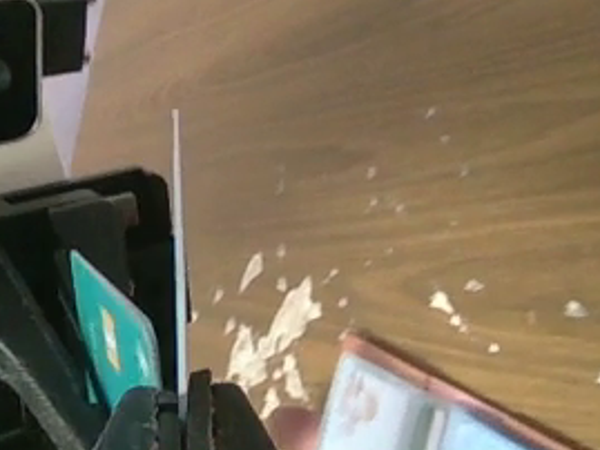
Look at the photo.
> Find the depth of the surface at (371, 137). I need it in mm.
434mm.
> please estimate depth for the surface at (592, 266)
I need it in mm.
The depth is 311mm.
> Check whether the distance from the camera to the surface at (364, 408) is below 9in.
no
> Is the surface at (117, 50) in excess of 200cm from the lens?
no
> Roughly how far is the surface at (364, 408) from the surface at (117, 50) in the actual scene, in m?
0.542m or so.
